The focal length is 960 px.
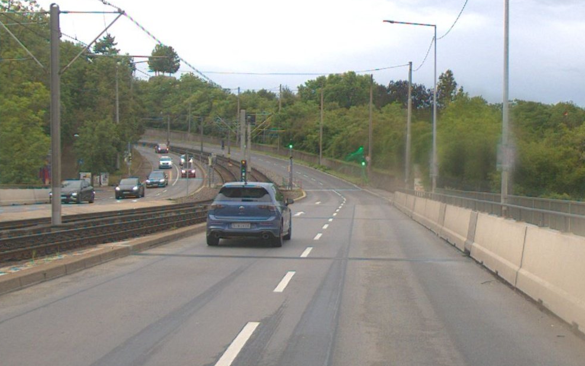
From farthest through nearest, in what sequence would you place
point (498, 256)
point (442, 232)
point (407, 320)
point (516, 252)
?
point (442, 232), point (498, 256), point (516, 252), point (407, 320)

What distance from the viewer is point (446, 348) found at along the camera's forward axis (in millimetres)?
8977

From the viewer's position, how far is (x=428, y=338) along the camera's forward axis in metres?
9.60

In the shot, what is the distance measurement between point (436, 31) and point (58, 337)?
5109 centimetres

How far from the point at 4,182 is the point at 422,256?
50.5 m

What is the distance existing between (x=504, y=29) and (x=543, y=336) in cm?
2084

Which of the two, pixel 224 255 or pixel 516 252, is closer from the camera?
pixel 516 252

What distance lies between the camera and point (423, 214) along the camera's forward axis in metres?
36.8

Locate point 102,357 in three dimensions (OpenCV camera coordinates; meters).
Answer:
(-1.65, 1.45, 8.52)

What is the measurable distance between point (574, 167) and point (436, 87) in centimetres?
1745

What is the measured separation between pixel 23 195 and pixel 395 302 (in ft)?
166

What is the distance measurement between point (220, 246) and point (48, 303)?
1097 cm

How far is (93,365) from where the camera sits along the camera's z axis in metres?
8.25

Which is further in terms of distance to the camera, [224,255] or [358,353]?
[224,255]

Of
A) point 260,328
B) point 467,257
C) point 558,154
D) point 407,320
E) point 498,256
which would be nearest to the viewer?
point 260,328

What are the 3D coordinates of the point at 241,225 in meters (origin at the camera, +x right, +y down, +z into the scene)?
(-1.10, 0.88, 21.19)

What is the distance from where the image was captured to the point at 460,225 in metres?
23.5

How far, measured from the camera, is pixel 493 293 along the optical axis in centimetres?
1341

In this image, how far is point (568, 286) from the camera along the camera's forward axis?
1109 centimetres

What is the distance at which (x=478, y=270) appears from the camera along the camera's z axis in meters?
17.0

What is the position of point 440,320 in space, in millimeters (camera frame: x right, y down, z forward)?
(1712, 1508, 10927)

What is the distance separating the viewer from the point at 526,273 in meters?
13.7

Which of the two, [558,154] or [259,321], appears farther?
[558,154]
